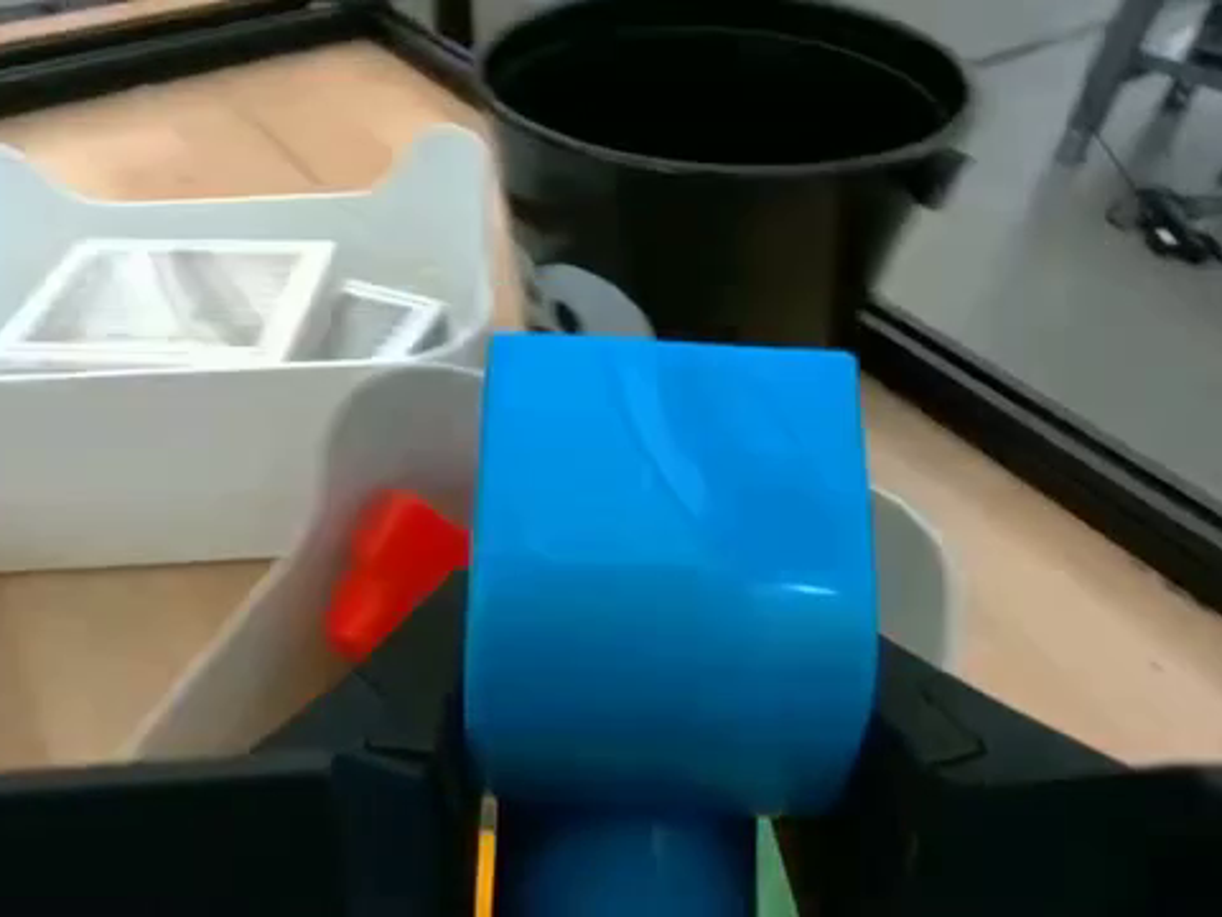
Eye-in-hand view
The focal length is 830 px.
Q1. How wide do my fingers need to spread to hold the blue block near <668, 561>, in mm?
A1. 33 millimetres

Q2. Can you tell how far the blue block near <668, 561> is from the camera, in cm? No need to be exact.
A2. Looks like 7 centimetres.

